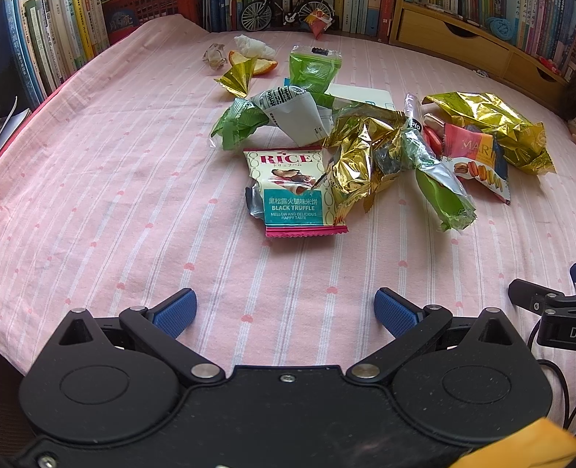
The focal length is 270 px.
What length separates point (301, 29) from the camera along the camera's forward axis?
0.389 m

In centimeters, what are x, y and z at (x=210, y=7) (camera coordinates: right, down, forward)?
(-14.6, -42.5, 36.6)

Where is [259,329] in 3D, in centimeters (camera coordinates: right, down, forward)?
(-1.6, 5.2, 14.3)

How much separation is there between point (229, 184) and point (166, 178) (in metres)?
0.055

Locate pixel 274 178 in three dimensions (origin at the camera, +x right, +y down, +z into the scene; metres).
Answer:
(-0.008, -0.034, 0.167)

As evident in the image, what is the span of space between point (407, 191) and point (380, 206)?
29 millimetres

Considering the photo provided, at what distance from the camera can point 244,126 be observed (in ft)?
0.628

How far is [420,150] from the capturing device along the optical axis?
176 mm

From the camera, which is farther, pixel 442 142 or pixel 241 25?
pixel 241 25

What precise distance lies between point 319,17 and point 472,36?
295 mm

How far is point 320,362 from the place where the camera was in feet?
0.440

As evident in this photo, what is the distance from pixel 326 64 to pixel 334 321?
175mm

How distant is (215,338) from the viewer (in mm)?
140

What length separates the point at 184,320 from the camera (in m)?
0.129

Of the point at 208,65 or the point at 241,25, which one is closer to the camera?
the point at 208,65

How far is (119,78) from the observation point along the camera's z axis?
0.304 metres

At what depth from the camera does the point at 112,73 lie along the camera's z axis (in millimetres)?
294

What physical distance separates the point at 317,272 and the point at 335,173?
59 millimetres

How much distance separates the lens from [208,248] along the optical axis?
6.59 inches

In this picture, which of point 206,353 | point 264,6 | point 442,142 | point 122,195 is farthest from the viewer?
point 264,6

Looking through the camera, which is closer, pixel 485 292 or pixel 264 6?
pixel 485 292

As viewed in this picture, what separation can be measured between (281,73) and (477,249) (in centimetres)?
27.9

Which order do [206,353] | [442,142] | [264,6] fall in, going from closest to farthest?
[206,353], [442,142], [264,6]
